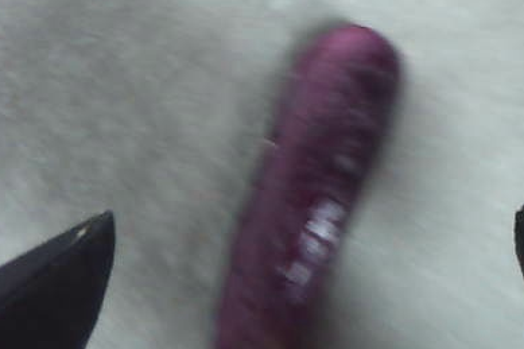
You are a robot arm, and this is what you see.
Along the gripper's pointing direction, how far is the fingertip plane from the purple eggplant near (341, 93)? Something like 8.9 centimetres.
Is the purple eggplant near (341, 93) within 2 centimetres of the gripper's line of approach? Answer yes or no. Yes
